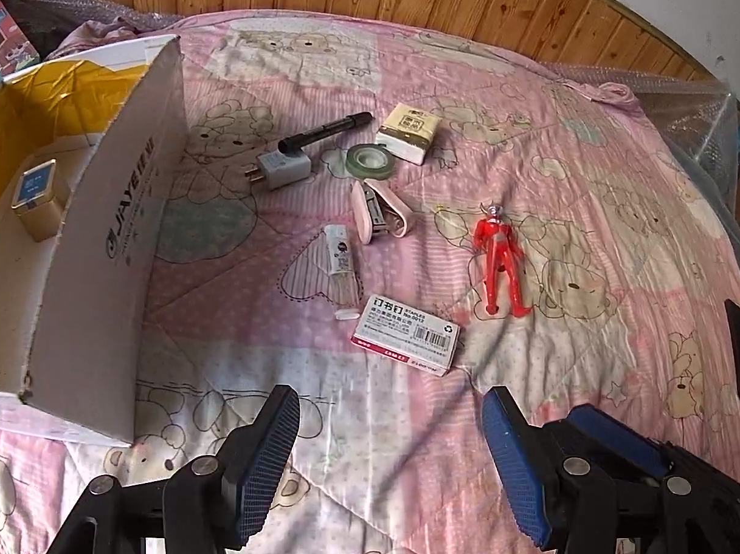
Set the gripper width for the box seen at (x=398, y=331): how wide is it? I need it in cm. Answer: Around 4.0 centimetres across.
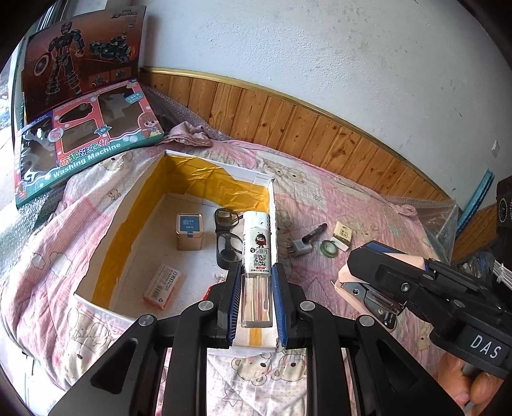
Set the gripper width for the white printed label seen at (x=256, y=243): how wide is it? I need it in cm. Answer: Around 1.8 centimetres across.
